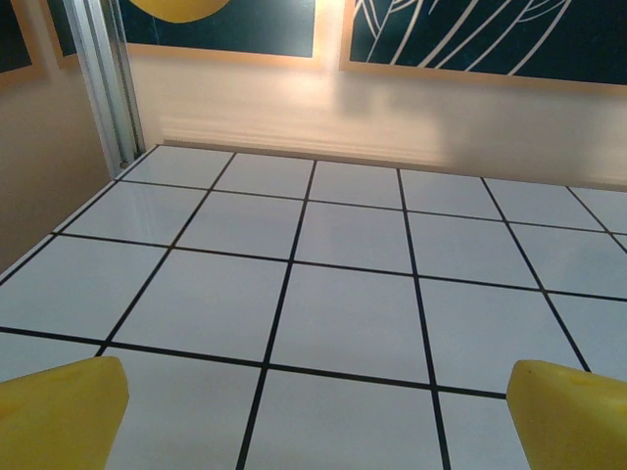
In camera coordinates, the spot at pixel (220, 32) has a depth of 42.7 centimetres.
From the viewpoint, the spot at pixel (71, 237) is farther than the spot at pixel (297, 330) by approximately 6.6 centimetres.
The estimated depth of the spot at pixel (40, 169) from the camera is 37.2 centimetres.
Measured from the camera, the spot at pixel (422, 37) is 40.8 centimetres away.
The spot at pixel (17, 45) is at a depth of 33.9 centimetres.
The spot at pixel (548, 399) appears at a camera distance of 7.7 centimetres.
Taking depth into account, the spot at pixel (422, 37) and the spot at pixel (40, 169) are 40.9 centimetres apart.
